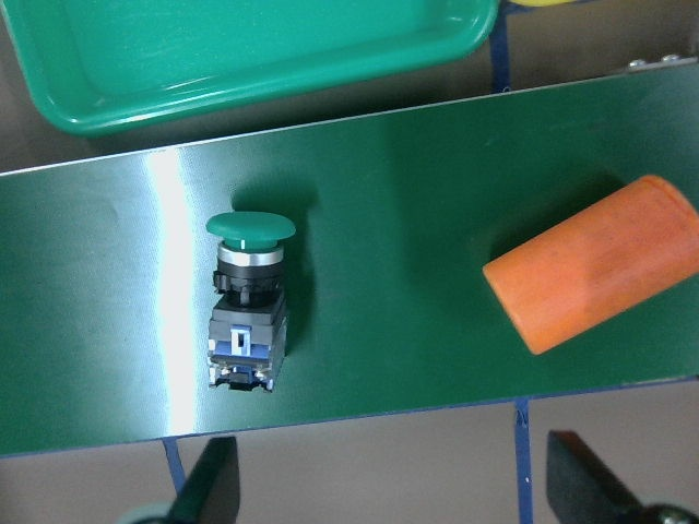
> Looking at this frame, should the TCP go left to align with the green tray located at column 110, row 66? Write 1 for yes and 0 for no.
1
> State the gripper-frame displacement from the fingertips to the green button located at column 246, row 229. Use m. Reply in plain English.
0.056 metres left, 0.065 metres up and 0.061 metres forward to reach the green button located at column 246, row 229.
> how far ahead along the gripper direction is the green tray located at column 110, row 66
Use m. Tell me briefly.
0.144 metres ahead.
> up or down, end-effector frame, gripper line to the green tray located at column 110, row 66, how far
Use m. Tell me briefly.
0.154 metres up.
